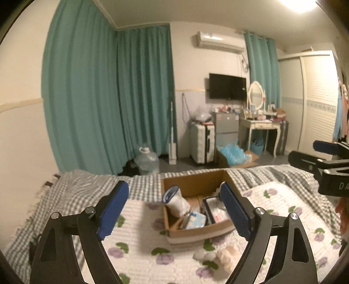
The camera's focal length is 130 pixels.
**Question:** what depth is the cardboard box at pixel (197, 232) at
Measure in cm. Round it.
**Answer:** 24 centimetres

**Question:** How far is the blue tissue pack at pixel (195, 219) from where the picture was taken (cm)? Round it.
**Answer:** 32 centimetres

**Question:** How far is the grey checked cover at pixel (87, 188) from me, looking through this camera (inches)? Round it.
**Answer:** 17 inches

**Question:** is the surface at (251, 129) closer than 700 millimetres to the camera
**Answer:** No

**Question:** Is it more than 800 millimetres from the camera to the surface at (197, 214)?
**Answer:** No

